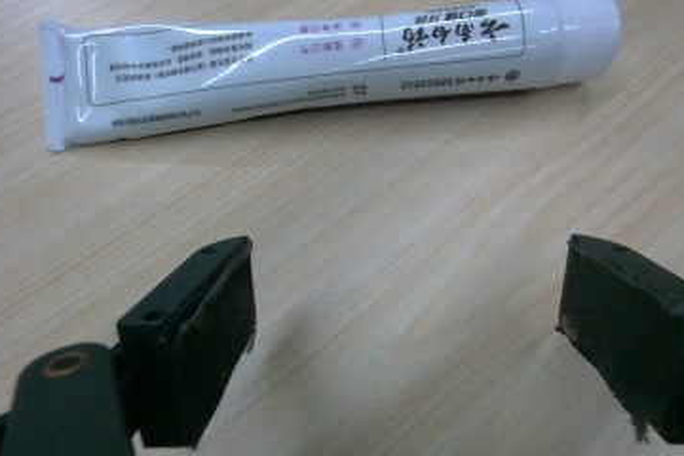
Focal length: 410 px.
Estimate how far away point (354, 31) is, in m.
0.134
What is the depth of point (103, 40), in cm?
14.3
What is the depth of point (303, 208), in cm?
13.4
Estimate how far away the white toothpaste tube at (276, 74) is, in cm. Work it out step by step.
Physical span ≈ 20.0 cm
Edges: (44, 86), (612, 58)
Span in pixels = √((612 - 44)² + (86 - 58)²) = 569 px
Distance = focal length × physical span / span in pixels = 410 × 20.0 / 569 = 14.4 cm
